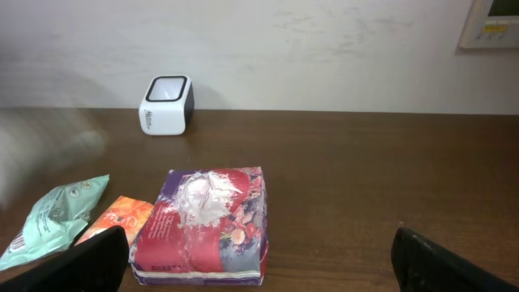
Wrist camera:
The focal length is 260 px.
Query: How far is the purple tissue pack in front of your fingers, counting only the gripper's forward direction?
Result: Around 12.0 centimetres forward.
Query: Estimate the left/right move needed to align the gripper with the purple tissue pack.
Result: Estimate: 4.8 centimetres left.
